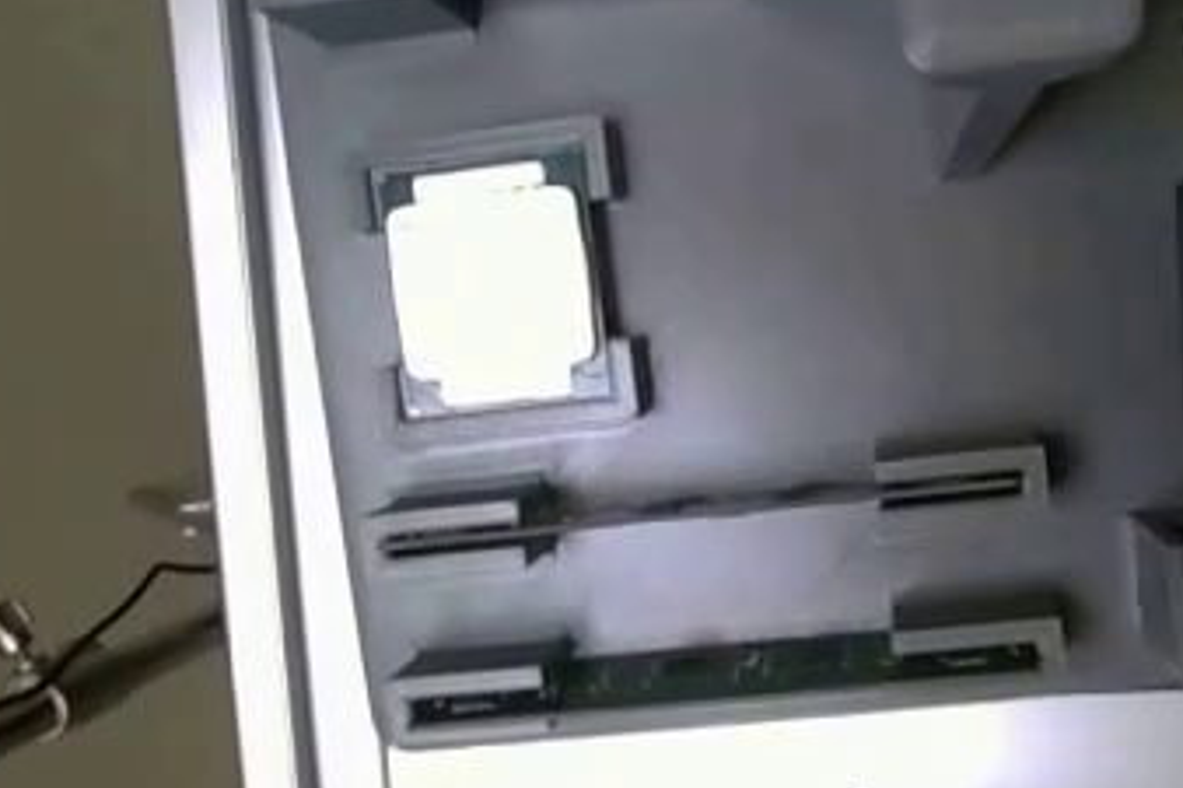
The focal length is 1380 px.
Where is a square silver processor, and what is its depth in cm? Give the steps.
Pixel: (484, 218)
Edge pixels: (485, 135), (524, 434)
Apparent span = √((524 − 485)² + (434 − 135)²) = 302 px
Real span ≈ 6.4 cm
Distance = focal length × real span / apparent span = 1380 × 6.4 / 302 = 29.2 cm
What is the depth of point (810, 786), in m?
0.322
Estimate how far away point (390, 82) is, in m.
0.302
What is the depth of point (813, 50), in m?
0.294
